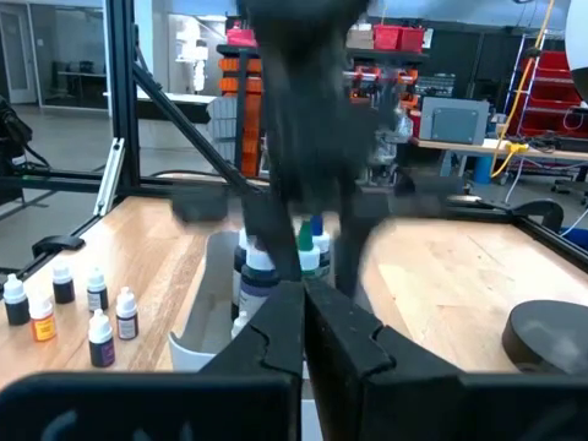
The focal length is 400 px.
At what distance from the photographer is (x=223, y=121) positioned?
2670 mm

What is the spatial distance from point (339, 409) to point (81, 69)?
5124mm

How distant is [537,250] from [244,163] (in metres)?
2.12

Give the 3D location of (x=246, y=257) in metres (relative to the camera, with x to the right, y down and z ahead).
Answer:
(-0.040, 0.031, 0.333)

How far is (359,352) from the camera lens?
6.6 centimetres

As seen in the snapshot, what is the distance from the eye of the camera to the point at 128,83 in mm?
658

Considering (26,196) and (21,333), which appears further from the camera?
(26,196)

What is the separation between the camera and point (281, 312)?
0.08m

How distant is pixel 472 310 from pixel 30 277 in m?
0.50

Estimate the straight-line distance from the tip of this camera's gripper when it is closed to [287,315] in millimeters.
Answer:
30

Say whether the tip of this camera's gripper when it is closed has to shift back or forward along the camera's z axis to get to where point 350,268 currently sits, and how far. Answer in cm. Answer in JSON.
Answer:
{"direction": "forward", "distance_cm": 14.4}

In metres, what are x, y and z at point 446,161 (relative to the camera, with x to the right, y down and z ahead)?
(0.939, -0.369, 2.541)

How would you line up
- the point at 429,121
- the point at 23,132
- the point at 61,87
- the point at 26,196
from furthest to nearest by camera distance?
the point at 61,87, the point at 26,196, the point at 429,121, the point at 23,132

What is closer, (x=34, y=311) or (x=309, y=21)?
(x=309, y=21)

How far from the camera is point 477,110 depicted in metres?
2.22

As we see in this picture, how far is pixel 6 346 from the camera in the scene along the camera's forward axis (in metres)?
0.32

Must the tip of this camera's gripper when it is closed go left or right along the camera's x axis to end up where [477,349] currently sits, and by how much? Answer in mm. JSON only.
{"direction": "right", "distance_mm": 173}

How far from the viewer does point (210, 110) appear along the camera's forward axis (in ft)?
8.96

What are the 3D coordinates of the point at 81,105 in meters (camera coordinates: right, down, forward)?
(-2.447, -1.319, 4.371)

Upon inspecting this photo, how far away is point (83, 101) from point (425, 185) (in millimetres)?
4993

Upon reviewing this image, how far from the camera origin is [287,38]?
0.678 ft

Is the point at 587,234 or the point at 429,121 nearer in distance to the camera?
the point at 429,121

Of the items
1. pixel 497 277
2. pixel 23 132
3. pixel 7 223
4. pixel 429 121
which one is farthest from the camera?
pixel 7 223

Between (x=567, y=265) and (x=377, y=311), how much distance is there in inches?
13.89

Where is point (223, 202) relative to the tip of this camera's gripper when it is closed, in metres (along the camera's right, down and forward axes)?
(-0.046, -0.030, 0.134)

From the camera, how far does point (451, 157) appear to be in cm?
253.1

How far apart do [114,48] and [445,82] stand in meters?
4.23
